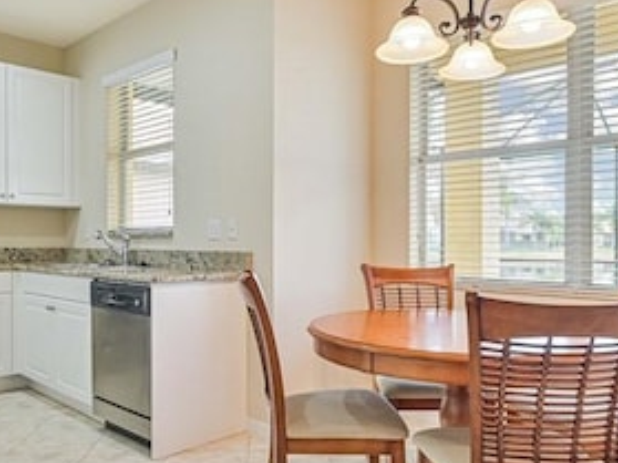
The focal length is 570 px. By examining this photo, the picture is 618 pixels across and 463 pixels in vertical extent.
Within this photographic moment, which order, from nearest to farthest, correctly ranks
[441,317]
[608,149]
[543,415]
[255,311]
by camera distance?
[543,415] → [255,311] → [441,317] → [608,149]

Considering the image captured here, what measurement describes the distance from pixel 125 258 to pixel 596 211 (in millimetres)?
2926

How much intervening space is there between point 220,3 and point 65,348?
2365 mm

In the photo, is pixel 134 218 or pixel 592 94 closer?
pixel 592 94

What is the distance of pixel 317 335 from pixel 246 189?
1460 mm

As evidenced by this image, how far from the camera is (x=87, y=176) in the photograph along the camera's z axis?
4604mm

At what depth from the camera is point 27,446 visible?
2.92 meters

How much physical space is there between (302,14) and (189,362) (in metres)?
2.06

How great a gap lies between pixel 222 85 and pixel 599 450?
2737 millimetres

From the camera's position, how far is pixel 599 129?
3.00 meters

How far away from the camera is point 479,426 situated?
4.60 feet

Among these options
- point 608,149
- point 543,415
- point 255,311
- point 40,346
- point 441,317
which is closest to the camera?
point 543,415

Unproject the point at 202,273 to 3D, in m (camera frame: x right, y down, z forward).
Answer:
(-0.64, 0.25, 3.27)

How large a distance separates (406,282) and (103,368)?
1789mm

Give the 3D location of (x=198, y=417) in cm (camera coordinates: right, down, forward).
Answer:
(-62, 102, 302)

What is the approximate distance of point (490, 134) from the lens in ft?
11.0

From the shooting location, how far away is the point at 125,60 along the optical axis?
4.20 metres

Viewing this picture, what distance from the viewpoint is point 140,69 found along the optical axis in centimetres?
403

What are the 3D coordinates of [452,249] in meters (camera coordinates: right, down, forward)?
(0.82, 0.12, 3.48)

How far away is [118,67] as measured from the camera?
4260mm

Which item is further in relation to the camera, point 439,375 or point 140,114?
point 140,114

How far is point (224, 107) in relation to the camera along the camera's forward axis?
342 centimetres
